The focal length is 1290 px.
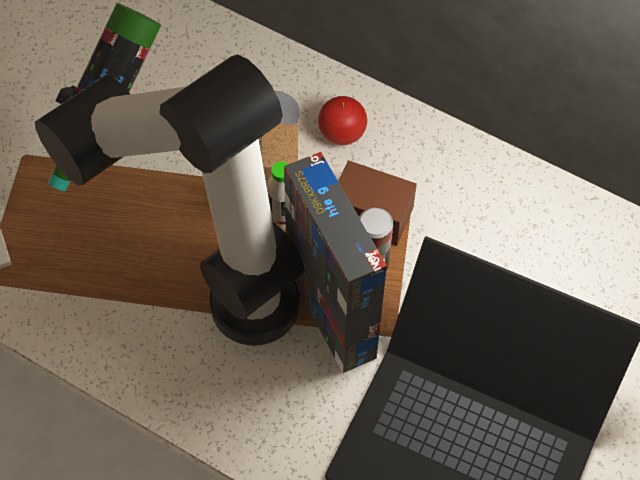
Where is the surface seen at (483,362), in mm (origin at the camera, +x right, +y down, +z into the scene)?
(241, 181, 1903)

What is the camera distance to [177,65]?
2246 millimetres

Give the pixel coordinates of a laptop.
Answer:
(486,379)

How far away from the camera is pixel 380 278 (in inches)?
68.40

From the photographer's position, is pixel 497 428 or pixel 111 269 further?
pixel 111 269

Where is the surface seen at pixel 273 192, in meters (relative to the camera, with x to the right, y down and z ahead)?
(-0.072, -0.073, 1.994)

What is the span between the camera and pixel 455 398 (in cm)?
191.9

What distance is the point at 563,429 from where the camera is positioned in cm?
189.7

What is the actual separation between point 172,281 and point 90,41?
0.509 m

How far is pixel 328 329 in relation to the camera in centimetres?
192.7

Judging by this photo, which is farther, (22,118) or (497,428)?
(22,118)

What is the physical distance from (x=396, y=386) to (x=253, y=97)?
0.559 meters

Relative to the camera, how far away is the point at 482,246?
206.7 cm

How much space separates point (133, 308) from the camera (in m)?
2.005

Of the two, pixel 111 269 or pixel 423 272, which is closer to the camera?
pixel 423 272

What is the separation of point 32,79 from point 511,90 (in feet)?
2.771

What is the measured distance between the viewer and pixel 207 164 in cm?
159.7

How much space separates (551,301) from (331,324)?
320 mm
